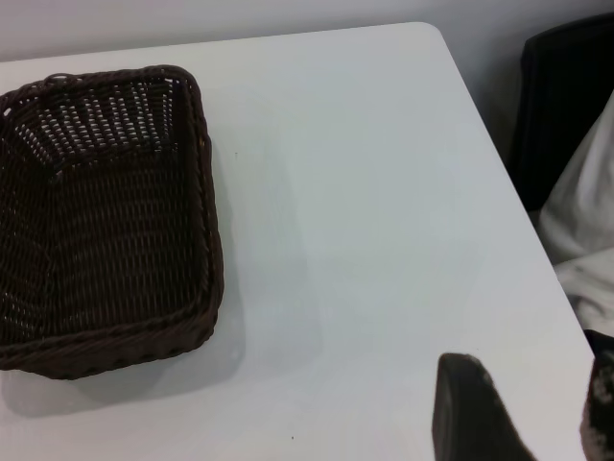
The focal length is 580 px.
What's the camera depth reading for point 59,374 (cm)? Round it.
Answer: 46
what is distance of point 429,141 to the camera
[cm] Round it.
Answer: 65
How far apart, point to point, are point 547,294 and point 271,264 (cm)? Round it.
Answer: 26
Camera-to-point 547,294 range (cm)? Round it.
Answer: 54
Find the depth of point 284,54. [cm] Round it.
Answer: 73
